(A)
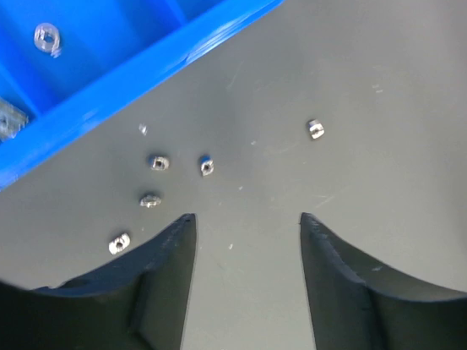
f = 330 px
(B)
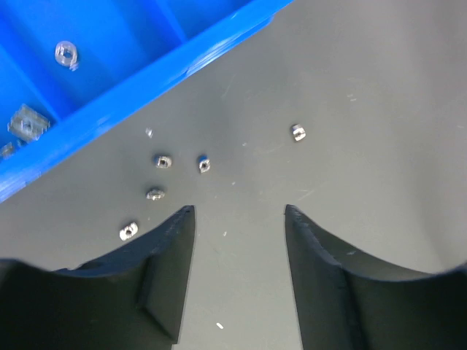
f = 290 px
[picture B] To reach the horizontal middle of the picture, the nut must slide right.
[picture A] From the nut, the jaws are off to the right as seen in the photo.
